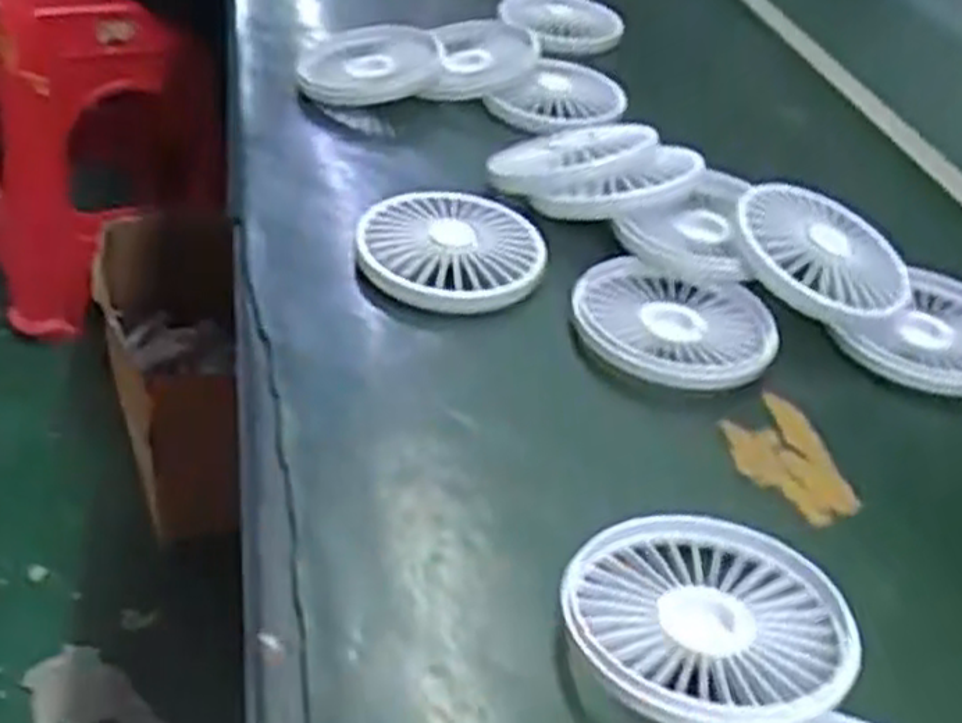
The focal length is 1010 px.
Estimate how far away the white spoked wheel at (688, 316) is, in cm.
46.0
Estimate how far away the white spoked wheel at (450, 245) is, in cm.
48.8
